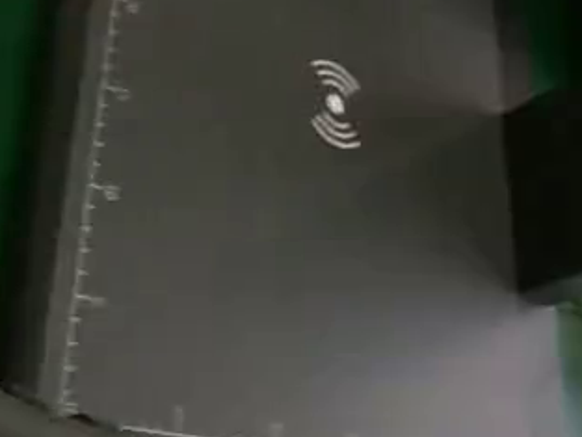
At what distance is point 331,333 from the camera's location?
1.392 feet

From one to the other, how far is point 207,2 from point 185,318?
0.589 feet

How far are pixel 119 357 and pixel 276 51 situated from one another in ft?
0.694

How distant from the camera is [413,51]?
57.1cm

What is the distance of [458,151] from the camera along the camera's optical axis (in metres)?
0.563

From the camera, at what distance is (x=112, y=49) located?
0.402 metres

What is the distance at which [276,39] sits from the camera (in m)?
0.481

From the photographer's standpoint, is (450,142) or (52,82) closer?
(52,82)

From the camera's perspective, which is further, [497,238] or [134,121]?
[497,238]

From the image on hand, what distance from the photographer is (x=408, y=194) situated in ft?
1.665

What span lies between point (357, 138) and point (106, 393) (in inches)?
9.10

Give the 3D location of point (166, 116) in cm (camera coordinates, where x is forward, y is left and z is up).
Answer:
(40.7, 5.7, 4.8)

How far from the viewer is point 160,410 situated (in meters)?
0.345

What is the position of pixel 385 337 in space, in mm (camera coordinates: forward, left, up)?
(448, -54, -67)

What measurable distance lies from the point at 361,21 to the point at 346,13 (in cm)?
1.3

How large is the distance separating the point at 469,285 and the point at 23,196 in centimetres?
27.4

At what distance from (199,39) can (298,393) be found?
0.621 feet

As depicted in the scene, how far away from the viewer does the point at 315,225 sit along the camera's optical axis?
0.445 meters

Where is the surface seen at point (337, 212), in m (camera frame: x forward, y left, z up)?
(0.460, -0.028, 0.003)

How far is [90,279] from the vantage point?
34.9 cm

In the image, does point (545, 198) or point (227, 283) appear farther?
point (545, 198)
